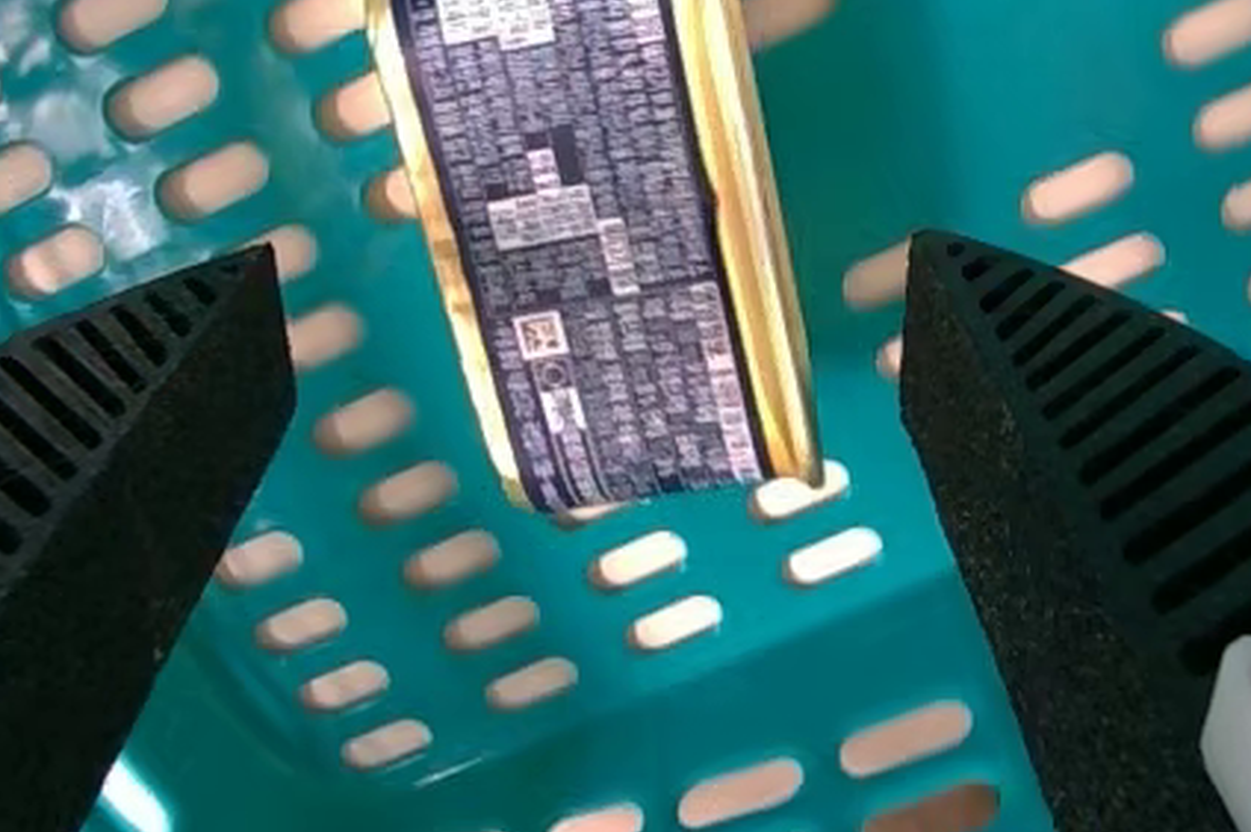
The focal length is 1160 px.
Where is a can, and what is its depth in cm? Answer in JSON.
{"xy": [562, 51], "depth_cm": 16.0}
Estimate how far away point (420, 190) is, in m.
0.17
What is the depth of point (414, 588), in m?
0.25
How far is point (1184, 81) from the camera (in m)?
0.22
